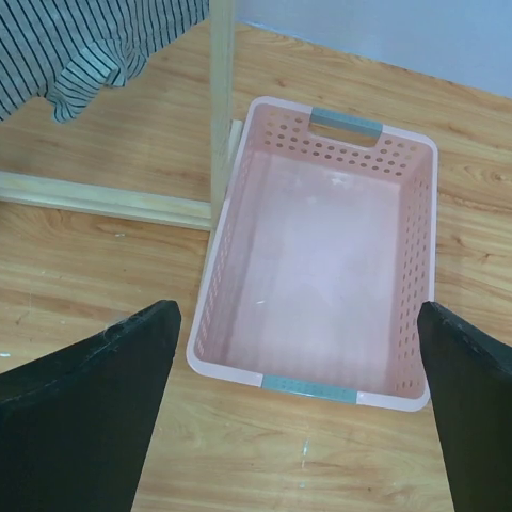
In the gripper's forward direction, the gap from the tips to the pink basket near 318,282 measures 22.1 centimetres.
